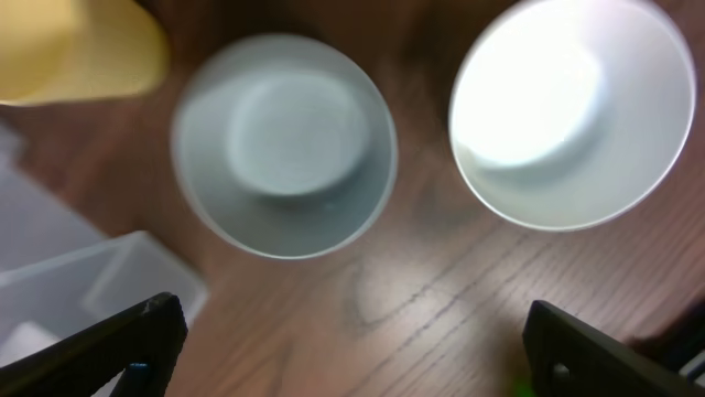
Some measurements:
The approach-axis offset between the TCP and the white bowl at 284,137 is 16 centimeters.
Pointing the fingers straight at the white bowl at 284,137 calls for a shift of 4 centimeters left and 1 centimeter up.
